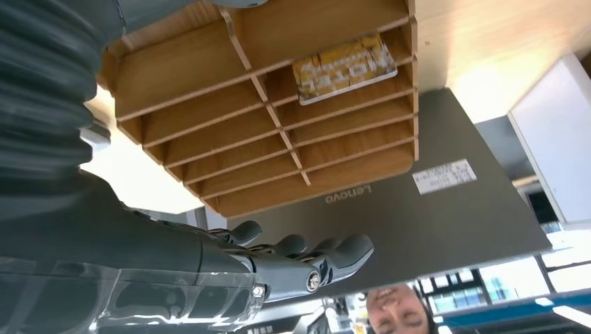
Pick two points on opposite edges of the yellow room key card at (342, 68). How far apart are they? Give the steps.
Real size ≈ 5.1 cm
Edges: (297, 83), (389, 53)
Size in the image = √((389 - 297)² + (83 - 53)²) = 97 px
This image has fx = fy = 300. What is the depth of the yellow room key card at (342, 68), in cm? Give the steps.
Depth = focal length · real size / size in the image = 300 · 5.1 / 97 = 15.8 cm
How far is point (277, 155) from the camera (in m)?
0.261
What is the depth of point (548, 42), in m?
0.370
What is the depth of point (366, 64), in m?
0.160
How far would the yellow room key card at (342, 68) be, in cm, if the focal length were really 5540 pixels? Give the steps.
Depth = focal length · real size / size in the image = 5540 · 5.1 / 97 = 291.3 cm
